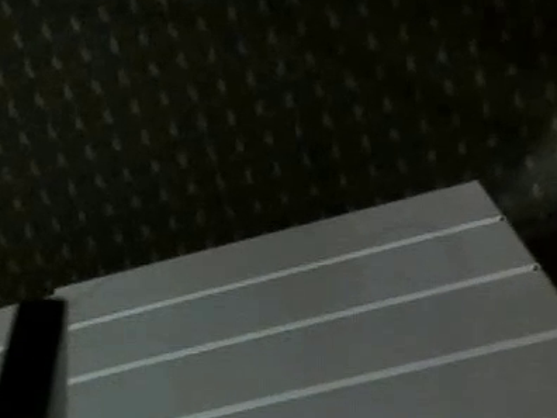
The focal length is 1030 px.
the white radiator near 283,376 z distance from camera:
56.1 centimeters
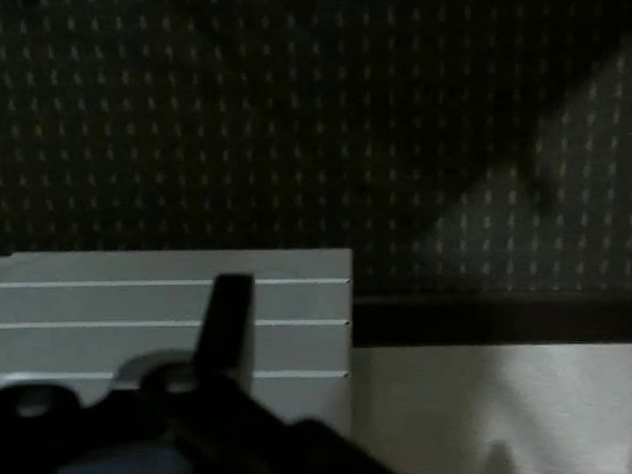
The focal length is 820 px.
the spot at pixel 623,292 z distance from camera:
89.7 centimeters
